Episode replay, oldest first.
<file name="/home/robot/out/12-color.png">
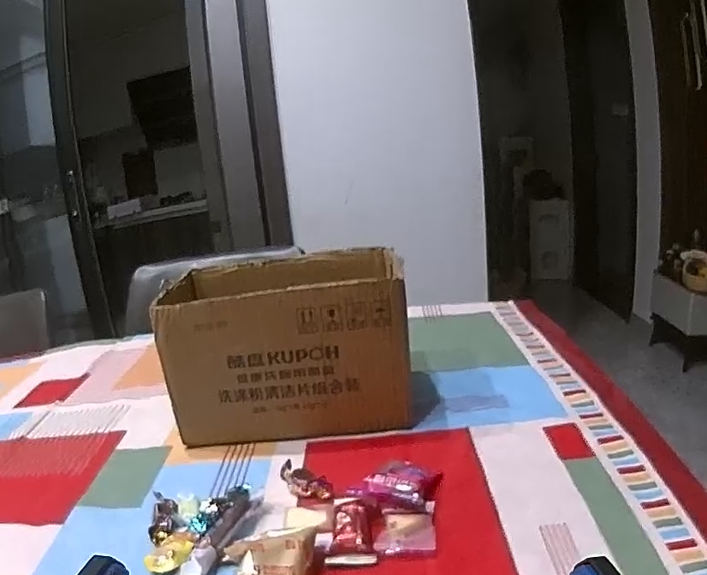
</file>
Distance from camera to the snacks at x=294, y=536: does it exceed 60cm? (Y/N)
N
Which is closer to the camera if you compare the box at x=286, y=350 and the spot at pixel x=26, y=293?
The box at x=286, y=350
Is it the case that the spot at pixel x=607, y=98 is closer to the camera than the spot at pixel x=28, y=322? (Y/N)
N
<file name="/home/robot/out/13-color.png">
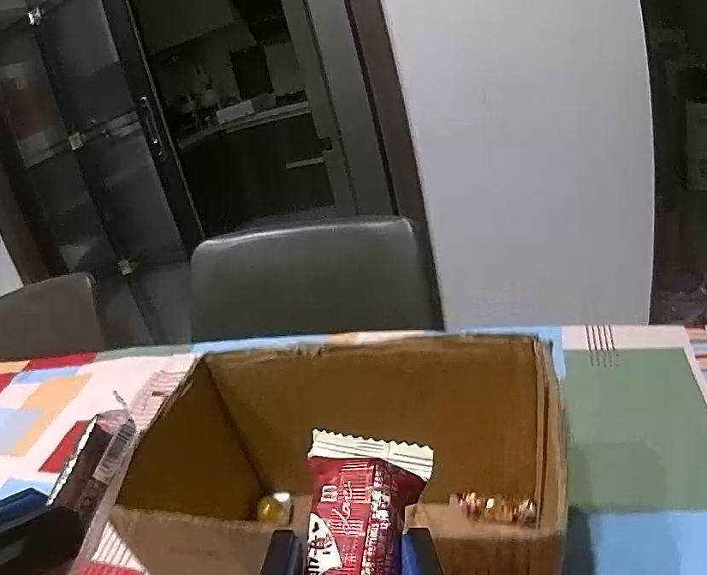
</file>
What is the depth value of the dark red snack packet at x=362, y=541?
10cm
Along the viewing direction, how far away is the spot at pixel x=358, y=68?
131cm
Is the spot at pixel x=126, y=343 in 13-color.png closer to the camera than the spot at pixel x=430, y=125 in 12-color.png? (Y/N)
N
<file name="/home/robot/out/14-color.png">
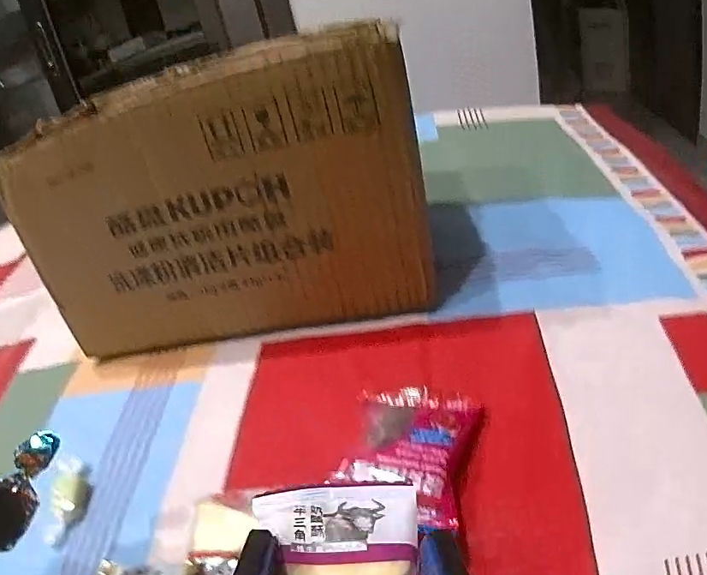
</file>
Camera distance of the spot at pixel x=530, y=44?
123cm
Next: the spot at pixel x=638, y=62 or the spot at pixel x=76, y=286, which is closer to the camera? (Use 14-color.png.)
The spot at pixel x=76, y=286
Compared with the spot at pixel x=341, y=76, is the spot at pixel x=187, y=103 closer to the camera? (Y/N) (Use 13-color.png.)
N
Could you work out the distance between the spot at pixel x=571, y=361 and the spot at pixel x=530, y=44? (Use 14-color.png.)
125cm
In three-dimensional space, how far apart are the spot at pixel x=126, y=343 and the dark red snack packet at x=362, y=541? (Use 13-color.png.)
212cm
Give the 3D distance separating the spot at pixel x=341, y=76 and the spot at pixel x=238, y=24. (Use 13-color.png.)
245cm
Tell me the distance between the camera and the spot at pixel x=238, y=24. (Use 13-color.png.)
335cm
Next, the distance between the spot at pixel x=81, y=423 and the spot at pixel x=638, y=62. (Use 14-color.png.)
351cm
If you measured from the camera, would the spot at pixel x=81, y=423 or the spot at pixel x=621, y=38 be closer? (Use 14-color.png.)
The spot at pixel x=81, y=423
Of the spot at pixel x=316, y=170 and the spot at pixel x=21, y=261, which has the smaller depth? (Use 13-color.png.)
The spot at pixel x=21, y=261
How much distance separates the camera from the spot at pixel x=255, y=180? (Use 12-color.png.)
169cm
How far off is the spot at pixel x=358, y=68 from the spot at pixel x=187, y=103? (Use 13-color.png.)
280cm
